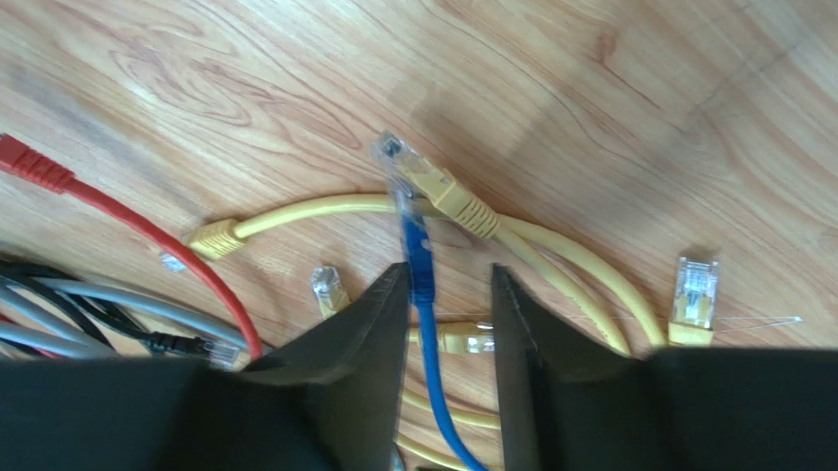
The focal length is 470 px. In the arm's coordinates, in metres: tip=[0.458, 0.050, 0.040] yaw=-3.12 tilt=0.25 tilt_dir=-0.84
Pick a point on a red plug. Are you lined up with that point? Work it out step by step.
Red plug: at (17, 159)
Going straight down, the gripper lands at: (457, 230)
Offset right in the image ≈ -0.145 m
Offset up in the image ≈ 0.026 m
Image right, in the arm's axes = (cos(yaw), sin(yaw)) = (cos(-3.12), sin(-3.12)) = (-1.000, -0.022)
Image up, in the arm's axes = (-sin(yaw), cos(yaw)) = (0.022, -1.000)
Move = offset right × image right + offset up × image up = -0.145 × (-1.000, -0.022) + 0.026 × (0.022, -1.000) = (0.146, -0.023) m
Target = tip + move = (0.458, 0.050) + (0.146, -0.023) = (0.604, 0.027) m
Distance to move = √(0.146² + (-0.023)²) = 0.148 m
Lined up (within 0.02 m)? 0.148 ≥ 0.02, so no
